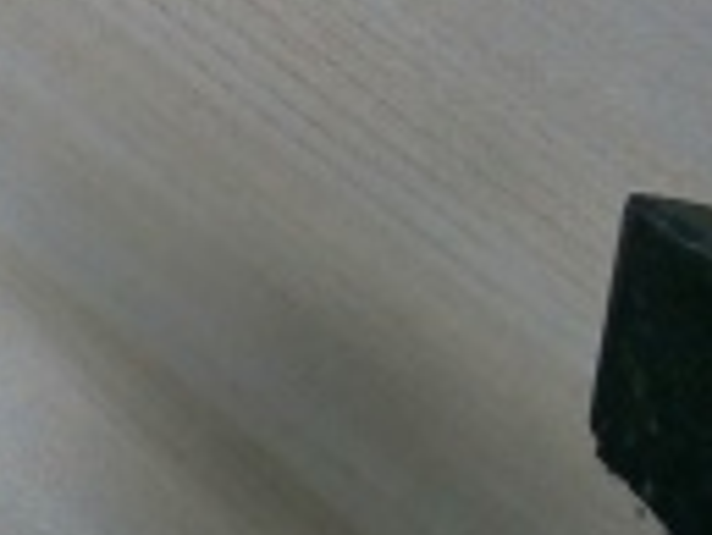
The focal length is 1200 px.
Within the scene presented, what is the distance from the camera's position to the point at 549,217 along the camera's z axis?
15.0 cm

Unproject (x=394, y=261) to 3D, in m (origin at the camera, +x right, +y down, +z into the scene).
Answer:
(0.004, -0.001, 0.149)

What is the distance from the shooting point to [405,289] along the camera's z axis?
150 mm

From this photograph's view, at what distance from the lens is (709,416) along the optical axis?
9.7 centimetres

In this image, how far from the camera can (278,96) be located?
147mm

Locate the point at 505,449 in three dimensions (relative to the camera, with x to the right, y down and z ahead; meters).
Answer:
(0.016, 0.021, 0.152)

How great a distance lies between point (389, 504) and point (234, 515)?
0.018 meters

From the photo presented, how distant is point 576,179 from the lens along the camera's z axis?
0.494ft

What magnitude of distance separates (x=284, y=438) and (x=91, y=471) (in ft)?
0.079

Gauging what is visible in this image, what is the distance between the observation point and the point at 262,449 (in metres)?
0.150

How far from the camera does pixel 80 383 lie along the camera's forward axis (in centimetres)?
14.7

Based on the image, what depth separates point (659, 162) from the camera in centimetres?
15.1

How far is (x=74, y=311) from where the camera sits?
0.146 m

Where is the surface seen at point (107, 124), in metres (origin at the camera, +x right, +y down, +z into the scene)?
(-0.030, -0.018, 0.145)
